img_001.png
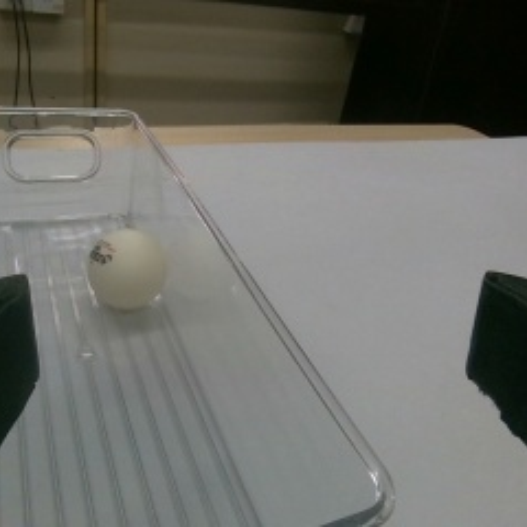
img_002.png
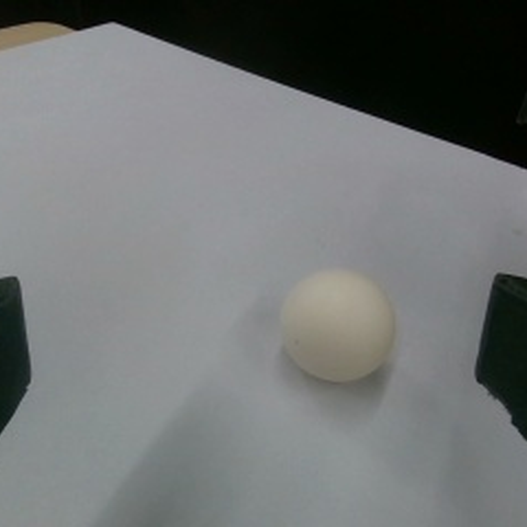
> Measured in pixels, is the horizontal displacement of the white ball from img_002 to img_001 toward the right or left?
left
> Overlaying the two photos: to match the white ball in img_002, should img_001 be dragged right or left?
right
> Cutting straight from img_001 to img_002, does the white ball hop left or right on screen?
right
